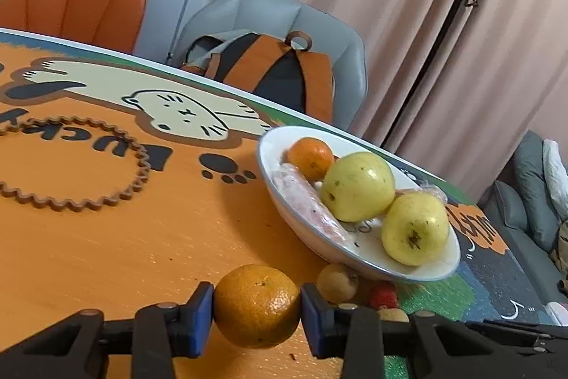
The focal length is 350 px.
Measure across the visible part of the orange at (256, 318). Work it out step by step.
True span ≈ 3.4 cm
Edge pixels: (256, 265), (256, 348)
Span in pixels = 348 - 265 = 83 px
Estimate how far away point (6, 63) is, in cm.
32.8
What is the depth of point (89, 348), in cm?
7.3
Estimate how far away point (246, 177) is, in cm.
32.0
